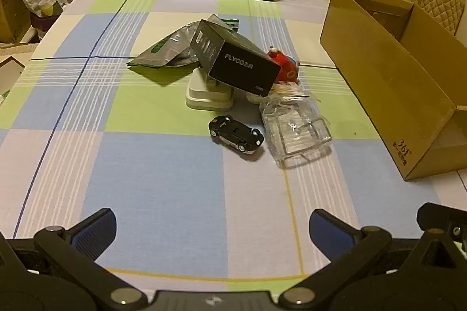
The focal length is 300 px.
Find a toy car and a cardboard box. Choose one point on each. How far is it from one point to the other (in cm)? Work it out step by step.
Toy car: at (244, 137), depth ~ 33.5 cm
Cardboard box: at (440, 112), depth ~ 25.8 cm
Gap in the image plane ~ 21.9 cm
Depth gap = 33.5 - 25.8 = 7.7 cm
Distance = sqrt(gap in the image plane**2 + depth gap**2) = sqrt(21.9**2 + 7.7**2) = 23.2 cm
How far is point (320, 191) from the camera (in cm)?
31.6
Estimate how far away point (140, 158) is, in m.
0.333
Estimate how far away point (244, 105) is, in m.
0.404
